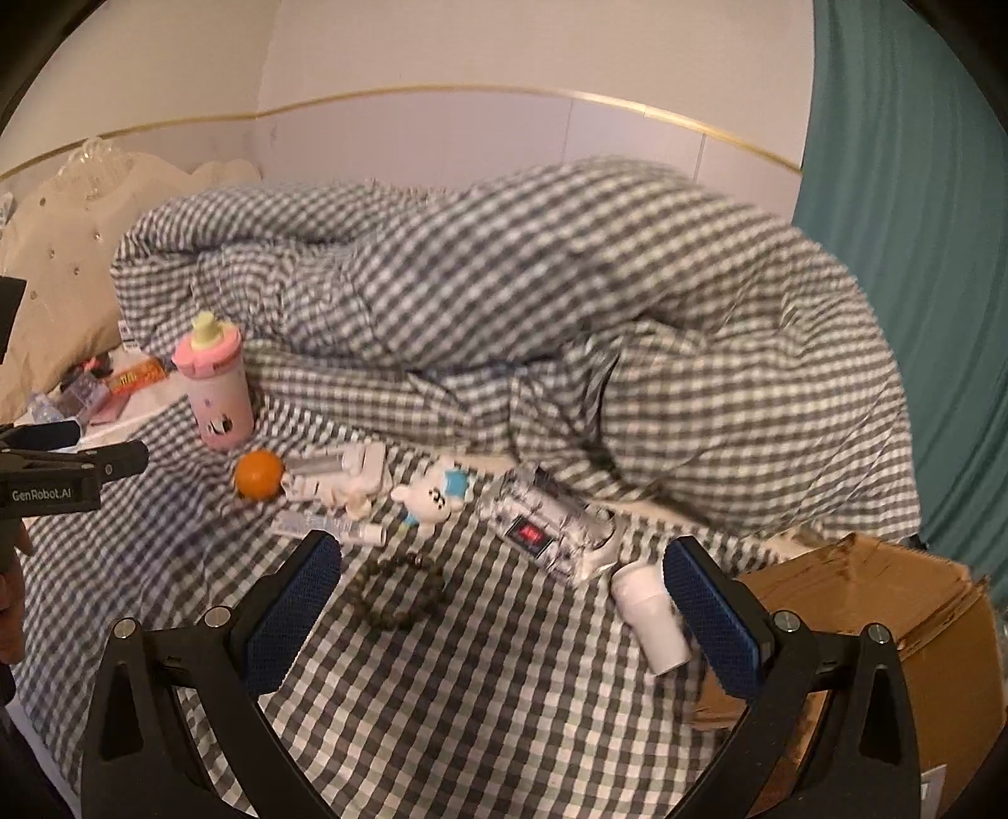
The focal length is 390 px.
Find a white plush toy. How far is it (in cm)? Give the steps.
Position in the image: (435, 493)
Edges: (407, 511), (465, 474)
Apparent size = √((465 - 407)² + (511 - 474)²) = 69 px
Real size ≈ 6.3 cm
Distance from the camera = focal length × real size / apparent size = 390 × 6.3 / 69 = 35.6 cm
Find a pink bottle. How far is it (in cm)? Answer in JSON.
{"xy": [208, 356], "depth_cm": 31.6}
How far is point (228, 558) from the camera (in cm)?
26.8
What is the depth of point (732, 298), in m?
0.32
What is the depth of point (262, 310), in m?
0.41
